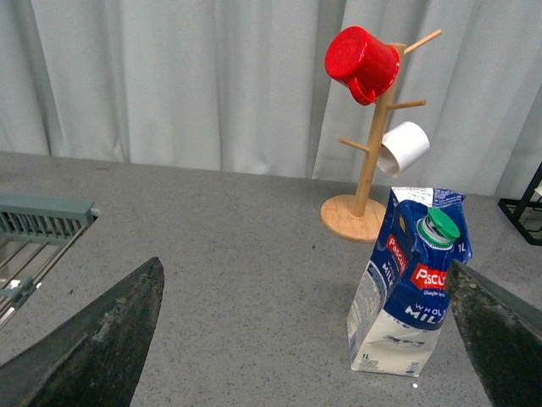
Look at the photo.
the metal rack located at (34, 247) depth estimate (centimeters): 58.6
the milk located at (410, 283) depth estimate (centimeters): 27.6
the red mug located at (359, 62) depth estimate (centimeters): 40.1
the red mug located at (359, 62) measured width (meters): 0.094
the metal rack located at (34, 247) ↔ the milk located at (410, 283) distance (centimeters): 61.2
